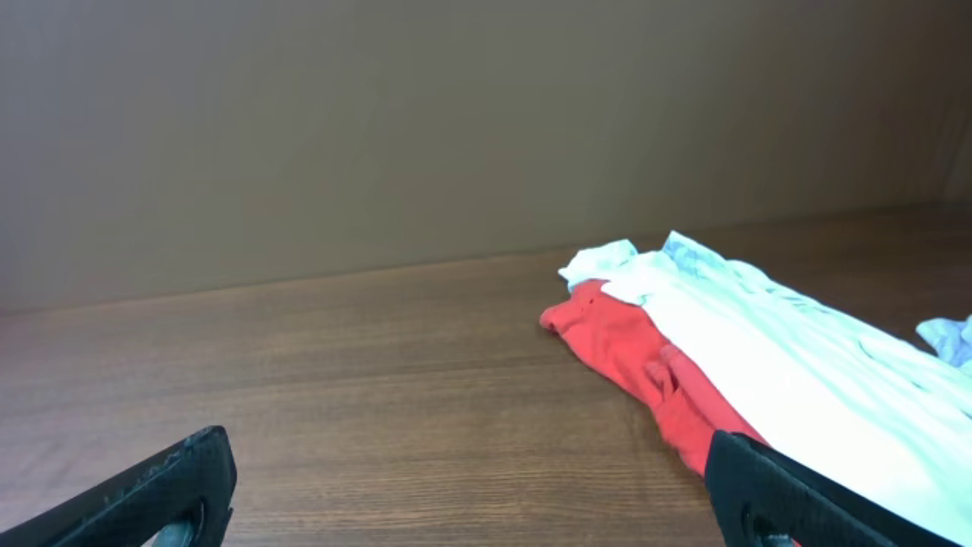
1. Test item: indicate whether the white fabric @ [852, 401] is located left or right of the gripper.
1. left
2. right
2
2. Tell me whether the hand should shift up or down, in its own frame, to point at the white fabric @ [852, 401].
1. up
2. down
2
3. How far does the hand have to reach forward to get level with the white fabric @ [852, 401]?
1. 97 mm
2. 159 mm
2
